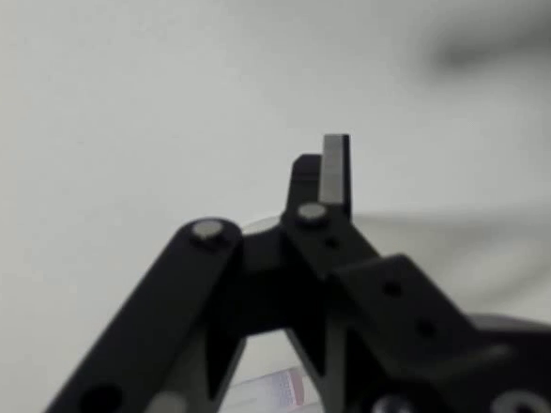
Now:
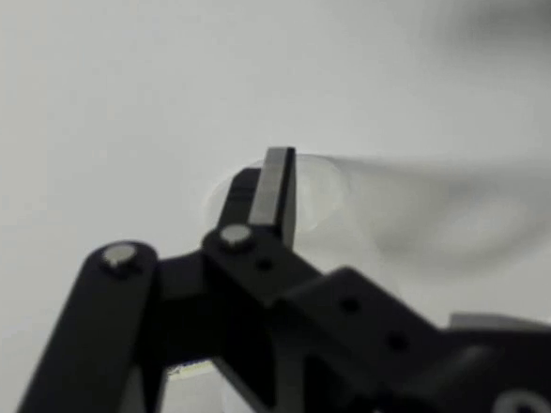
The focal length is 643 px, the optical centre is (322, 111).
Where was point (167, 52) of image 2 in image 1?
[144, 123]
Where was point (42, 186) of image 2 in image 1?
[8, 265]
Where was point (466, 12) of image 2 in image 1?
[481, 63]
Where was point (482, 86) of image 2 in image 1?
[496, 136]
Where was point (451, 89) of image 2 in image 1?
[462, 141]
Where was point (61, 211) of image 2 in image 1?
[31, 288]
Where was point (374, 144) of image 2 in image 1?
[377, 199]
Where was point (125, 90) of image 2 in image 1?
[97, 164]
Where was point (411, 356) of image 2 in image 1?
on the gripper
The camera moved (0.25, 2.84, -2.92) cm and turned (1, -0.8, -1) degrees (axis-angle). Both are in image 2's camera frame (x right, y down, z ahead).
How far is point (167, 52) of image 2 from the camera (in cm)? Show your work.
In image 1: (144, 123)
Lens distortion: small
Corrected for the turn = (144, 123) rotated by (-1, 0.8, 1) degrees = (153, 131)
Shift in y = 131 - 52 = 79 px
Pixels from centre = 131 - 111 = 20 px
Depth = (focal length × move down - pixels from centre × move ahead) / shift = (643 × 2.84 - 20 × (-2.92)) / 79 = (1826.12 - (-58.4)) / 79 = 1884.52 / 79 = 23.9 cm
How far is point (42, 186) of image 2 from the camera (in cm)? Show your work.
In image 1: (8, 265)
Lens distortion: small
Corrected for the turn = (8, 265) rotated by (-1, 0.8, 1) degrees = (15, 270)
Shift in y = 270 - 186 = 84 px
Pixels from centre = 270 - 111 = 159 px
Depth = (focal length × move down - pixels from centre × move ahead) / shift = (643 × 2.84 - 159 × (-2.92)) / 84 = (1826.12 - (-464.28)) / 84 = 2290.4 / 84 = 27.3 cm
